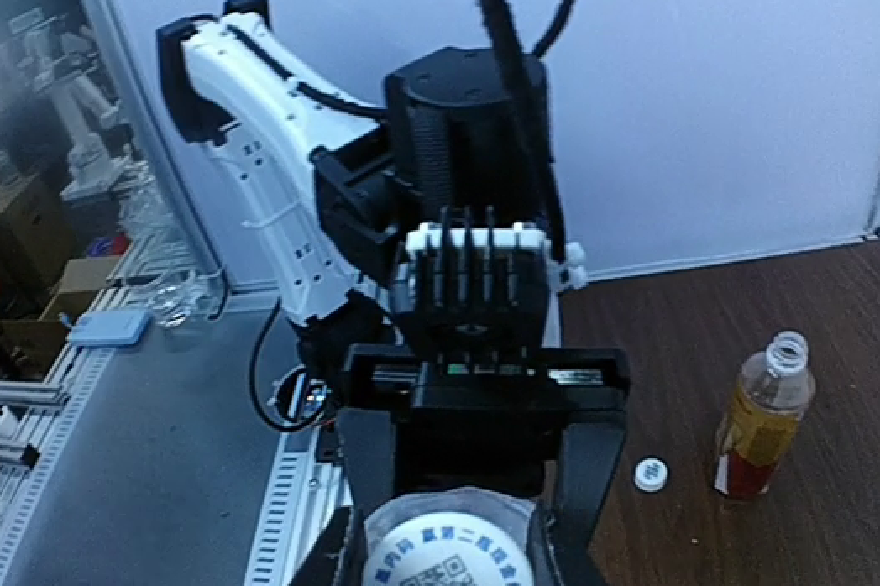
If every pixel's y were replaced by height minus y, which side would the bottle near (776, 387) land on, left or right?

Right.

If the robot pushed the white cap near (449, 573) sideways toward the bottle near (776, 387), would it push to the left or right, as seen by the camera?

Right.

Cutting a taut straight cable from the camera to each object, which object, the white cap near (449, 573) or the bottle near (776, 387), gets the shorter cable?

The white cap.

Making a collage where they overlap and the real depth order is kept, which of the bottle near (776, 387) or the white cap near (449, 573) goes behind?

The bottle.

